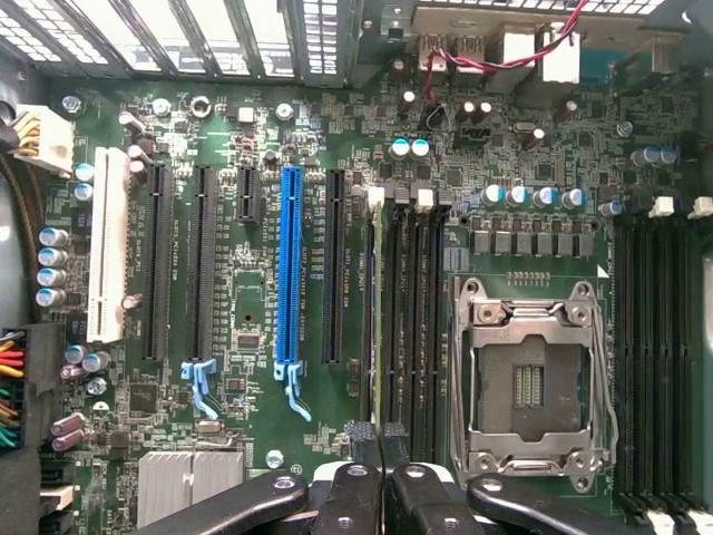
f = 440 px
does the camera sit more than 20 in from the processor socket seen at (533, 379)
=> no
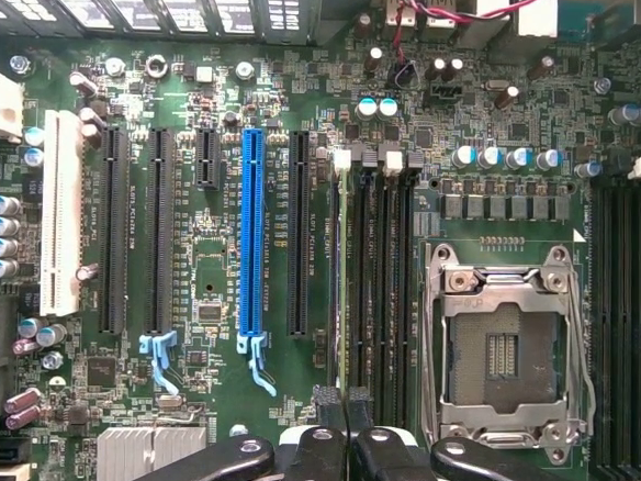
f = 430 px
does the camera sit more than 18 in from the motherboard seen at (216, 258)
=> no
